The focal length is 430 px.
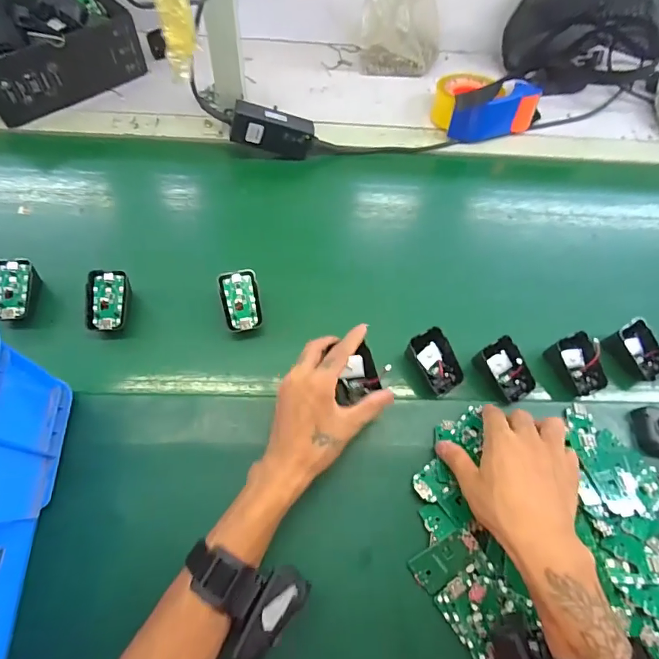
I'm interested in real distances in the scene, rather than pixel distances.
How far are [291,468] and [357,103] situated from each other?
2.024ft

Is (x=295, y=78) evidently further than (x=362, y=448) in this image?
Yes

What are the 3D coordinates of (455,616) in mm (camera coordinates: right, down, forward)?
(110, 253, 384)

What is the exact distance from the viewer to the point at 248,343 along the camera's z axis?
844 mm

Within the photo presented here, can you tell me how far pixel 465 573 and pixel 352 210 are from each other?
0.604 meters

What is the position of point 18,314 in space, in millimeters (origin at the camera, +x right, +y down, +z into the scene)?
(-350, -17, 473)

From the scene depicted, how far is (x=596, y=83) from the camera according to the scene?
76.6cm

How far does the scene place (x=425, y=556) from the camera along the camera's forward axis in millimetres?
401

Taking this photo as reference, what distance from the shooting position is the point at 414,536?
16.44 inches

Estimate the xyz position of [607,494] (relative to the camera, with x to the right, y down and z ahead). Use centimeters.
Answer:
(26.8, 15.9, 41.9)

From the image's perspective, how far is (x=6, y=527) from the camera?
1.207 ft

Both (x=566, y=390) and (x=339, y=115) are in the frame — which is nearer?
(x=566, y=390)

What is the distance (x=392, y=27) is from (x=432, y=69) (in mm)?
154

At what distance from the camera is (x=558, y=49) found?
798 millimetres

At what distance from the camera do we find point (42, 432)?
39.8 cm

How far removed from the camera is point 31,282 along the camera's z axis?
0.486 m

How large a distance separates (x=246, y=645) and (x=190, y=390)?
241mm

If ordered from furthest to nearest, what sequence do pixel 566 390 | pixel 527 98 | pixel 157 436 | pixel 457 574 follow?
pixel 527 98
pixel 566 390
pixel 157 436
pixel 457 574

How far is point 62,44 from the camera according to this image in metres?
0.593

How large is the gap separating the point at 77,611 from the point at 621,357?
2.026 feet

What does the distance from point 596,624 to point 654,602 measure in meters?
0.155

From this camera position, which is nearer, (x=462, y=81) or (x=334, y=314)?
(x=462, y=81)

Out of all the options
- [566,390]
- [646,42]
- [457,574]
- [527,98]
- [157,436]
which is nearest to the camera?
[457,574]
